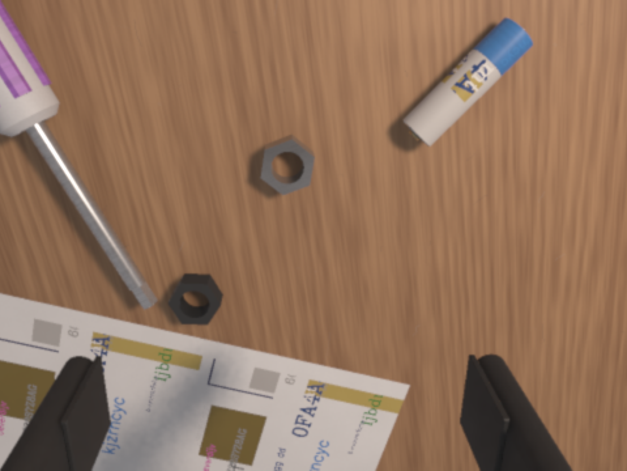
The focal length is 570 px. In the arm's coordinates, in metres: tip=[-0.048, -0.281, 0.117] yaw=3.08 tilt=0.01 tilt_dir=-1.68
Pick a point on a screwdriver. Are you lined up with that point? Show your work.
Screwdriver: pixel (18, 102)
Going straight down, the gripper lands at: (284, 217)
Error right in the picture ~ -0.091 m
Error up in the picture ~ 0.050 m
Picture right, in the arm's axes = (cos(yaw), sin(yaw)) = (cos(3.08), sin(3.08)) = (-0.998, 0.062)
Picture up, in the arm's axes = (-sin(yaw), cos(yaw)) = (-0.062, -0.998)
Move = error right * picture right + error up * picture up = -0.091 * (-0.998, 0.062) + 0.050 * (-0.062, -0.998) = (0.088, -0.056) m
Goal = tip + move = (-0.048, -0.281) + (0.088, -0.056) = (0.040, -0.337) m
Length of the move = sqrt(0.088**2 + (-0.056)**2) = 0.104 m
Lined up (within 0.02 m)? 0.104 >= 0.02, so no
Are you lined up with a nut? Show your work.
Nut: pixel (295, 179)
Going straight down, the gripper lands at: (284, 217)
Error right in the picture ~ 0.004 m
Error up in the picture ~ 0.018 m
Picture right, in the arm's axes = (cos(yaw), sin(yaw)) = (cos(3.08), sin(3.08)) = (-0.998, 0.062)
Picture up, in the arm's axes = (-sin(yaw), cos(yaw)) = (-0.062, -0.998)
Move = error right * picture right + error up * picture up = 0.004 * (-0.998, 0.062) + 0.018 * (-0.062, -0.998) = (-0.005, -0.018) m
Goal = tip + move = (-0.048, -0.281) + (-0.005, -0.018) = (-0.053, -0.299) m
Length of the move = sqrt((-0.005)**2 + (-0.018)**2) = 0.019 m
Lined up (within 0.02 m)? 0.019 < 0.02, so yes
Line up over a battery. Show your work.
Battery: pixel (468, 81)
Going straight down, the gripper lands at: (284, 217)
Error right in the picture ~ 0.066 m
Error up in the picture ~ 0.056 m
Picture right, in the arm's axes = (cos(yaw), sin(yaw)) = (cos(3.08), sin(3.08)) = (-0.998, 0.062)
Picture up, in the arm's axes = (-sin(yaw), cos(yaw)) = (-0.062, -0.998)
Move = error right * picture right + error up * picture up = 0.066 * (-0.998, 0.062) + 0.056 * (-0.062, -0.998) = (-0.069, -0.052) m
Goal = tip + move = (-0.048, -0.281) + (-0.069, -0.052) = (-0.117, -0.333) m
Length of the move = sqrt((-0.069)**2 + (-0.052)**2) = 0.086 m
Lined up already (within 0.02 m)? 0.086 >= 0.02, so no
